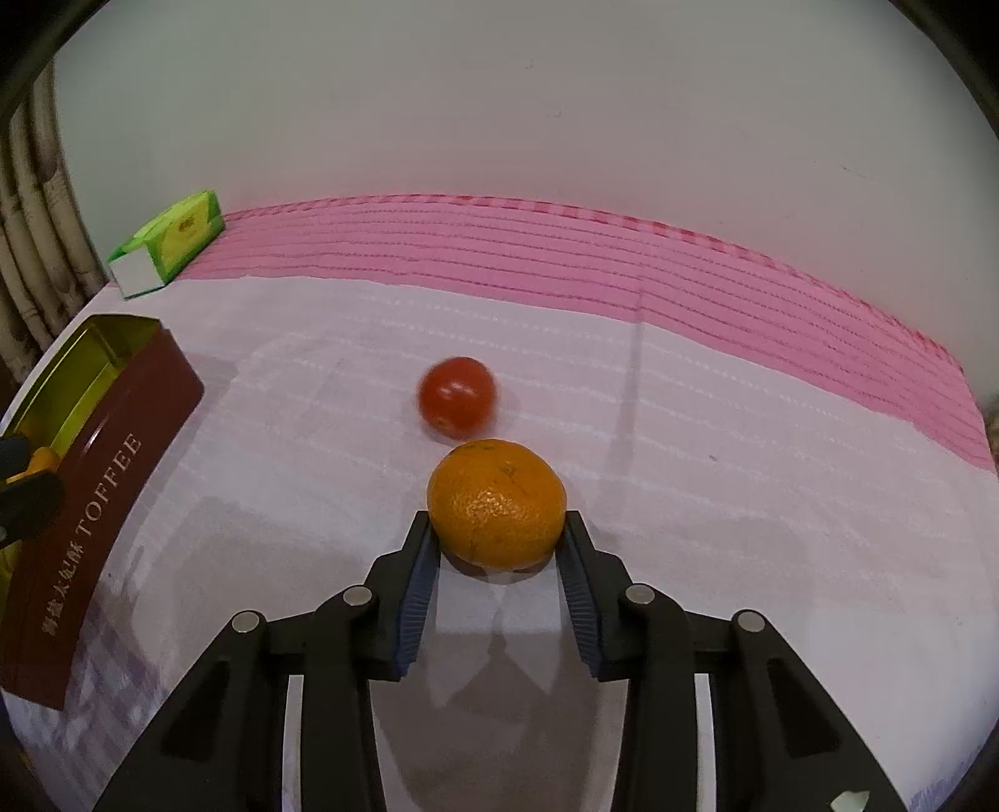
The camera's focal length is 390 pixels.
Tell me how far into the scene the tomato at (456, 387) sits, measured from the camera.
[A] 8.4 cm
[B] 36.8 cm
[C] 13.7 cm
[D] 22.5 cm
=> C
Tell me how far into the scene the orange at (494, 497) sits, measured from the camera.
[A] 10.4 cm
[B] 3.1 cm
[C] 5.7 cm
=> A
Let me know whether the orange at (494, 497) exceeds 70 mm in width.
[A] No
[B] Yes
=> A
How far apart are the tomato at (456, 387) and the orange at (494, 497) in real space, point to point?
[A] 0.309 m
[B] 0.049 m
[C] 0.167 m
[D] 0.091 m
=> B
